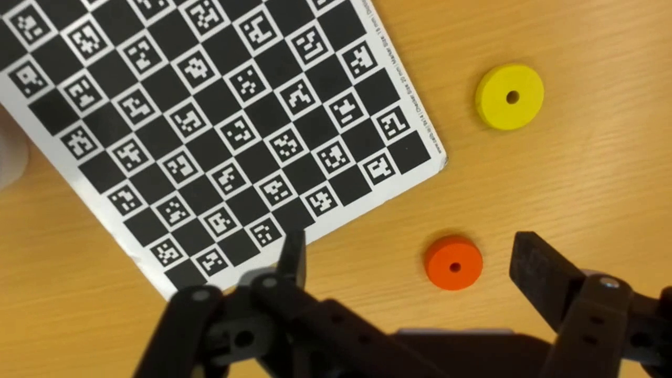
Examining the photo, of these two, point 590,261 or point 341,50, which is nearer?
point 341,50

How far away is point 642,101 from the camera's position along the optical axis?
22.2cm

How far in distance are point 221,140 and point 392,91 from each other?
0.332ft

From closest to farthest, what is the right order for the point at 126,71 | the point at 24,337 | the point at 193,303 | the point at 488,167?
the point at 193,303
the point at 126,71
the point at 488,167
the point at 24,337

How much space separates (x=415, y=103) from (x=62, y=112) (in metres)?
0.196

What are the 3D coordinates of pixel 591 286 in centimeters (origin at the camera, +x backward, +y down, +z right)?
(-11.3, 2.8, 7.4)

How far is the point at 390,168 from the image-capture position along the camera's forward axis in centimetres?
23.0

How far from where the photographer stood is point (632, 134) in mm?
230

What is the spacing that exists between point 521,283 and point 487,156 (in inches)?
4.12

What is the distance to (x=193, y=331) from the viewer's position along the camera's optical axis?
0.304ft

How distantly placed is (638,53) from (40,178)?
14.31 inches

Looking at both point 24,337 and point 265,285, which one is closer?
point 265,285

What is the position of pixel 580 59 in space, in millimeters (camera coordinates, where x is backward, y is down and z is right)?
(-215, -74, 135)

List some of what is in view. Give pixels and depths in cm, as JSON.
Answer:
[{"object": "orange disc", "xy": [454, 263], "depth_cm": 25.7}, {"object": "yellow disc", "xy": [510, 97], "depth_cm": 22.0}]

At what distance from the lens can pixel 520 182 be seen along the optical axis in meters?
0.242

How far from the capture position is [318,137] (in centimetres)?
22.3

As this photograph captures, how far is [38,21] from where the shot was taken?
199 millimetres

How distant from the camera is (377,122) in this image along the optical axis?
22.2 cm
